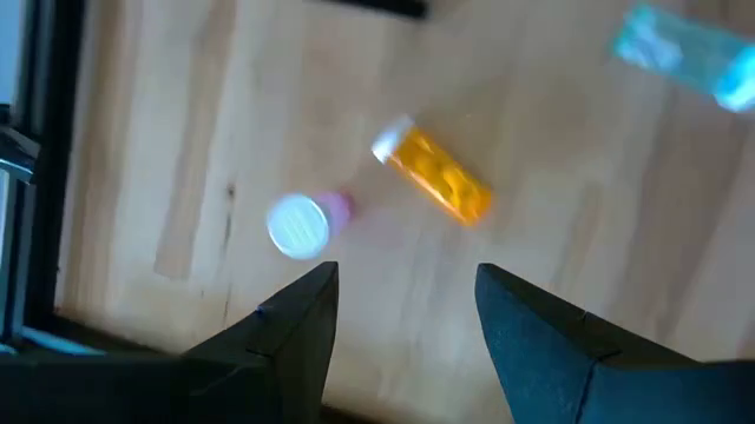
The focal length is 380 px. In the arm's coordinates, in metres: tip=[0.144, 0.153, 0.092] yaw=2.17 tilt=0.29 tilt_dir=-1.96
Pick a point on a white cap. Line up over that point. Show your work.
White cap: at (297, 222)
Where the gripper would land: (430, 228)
Gap right in the image ~ -0.053 m
Gap up in the image ~ 0.011 m
Image right, in the arm's axes = (cos(yaw), sin(yaw)) = (cos(2.17), sin(2.17)) = (-0.564, 0.826)
Image up, in the arm's axes = (-sin(yaw), cos(yaw)) = (-0.826, -0.564)
Move = gap right * image right + gap up * image up = -0.053 * (-0.564, 0.826) + 0.011 * (-0.826, -0.564) = (0.021, -0.050) m
New position = tip + move = (0.144, 0.153) + (0.021, -0.050) = (0.165, 0.103) m
Length of the move = sqrt(0.021**2 + (-0.050)**2) = 0.054 m
Lined up before the move (within 0.02 m)? 0.054 >= 0.02, so no
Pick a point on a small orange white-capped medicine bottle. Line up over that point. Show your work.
Small orange white-capped medicine bottle: at (405, 147)
Where the gripper would land: (430, 228)
Gap right in the image ~ -0.013 m
Gap up in the image ~ 0.045 m
Image right, in the arm's axes = (cos(yaw), sin(yaw)) = (cos(2.17), sin(2.17)) = (-0.564, 0.826)
Image up, in the arm's axes = (-sin(yaw), cos(yaw)) = (-0.826, -0.564)
Move = gap right * image right + gap up * image up = -0.013 * (-0.564, 0.826) + 0.045 * (-0.826, -0.564) = (-0.030, -0.036) m
New position = tip + move = (0.144, 0.153) + (-0.030, -0.036) = (0.114, 0.117) m
Length of the move = sqrt((-0.030)**2 + (-0.036)**2) = 0.047 m
Lined up before the move (within 0.02 m)? 0.047 >= 0.02, so no
